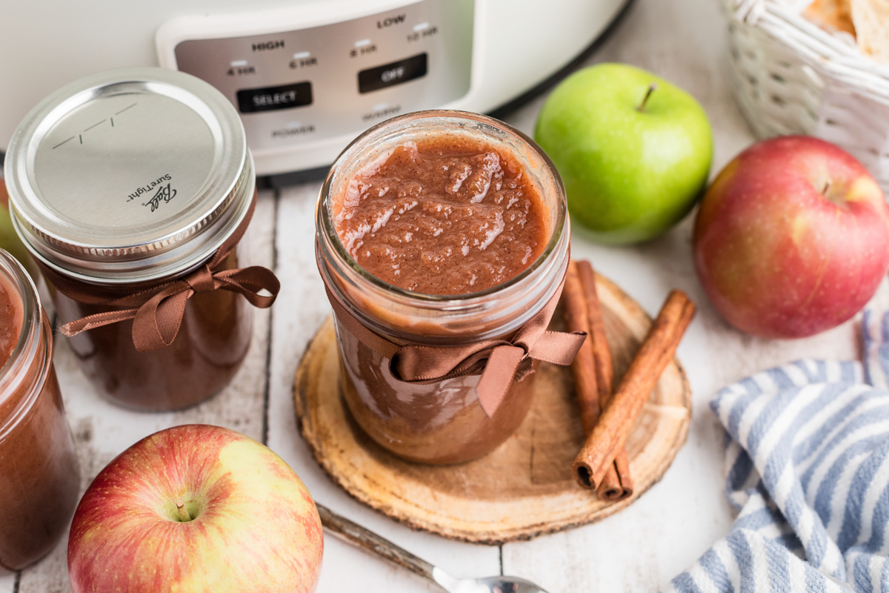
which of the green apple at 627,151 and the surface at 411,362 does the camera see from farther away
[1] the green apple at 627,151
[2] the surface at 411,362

1

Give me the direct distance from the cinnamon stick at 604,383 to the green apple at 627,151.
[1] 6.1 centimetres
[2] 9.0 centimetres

2

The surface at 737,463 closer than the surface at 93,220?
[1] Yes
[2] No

2

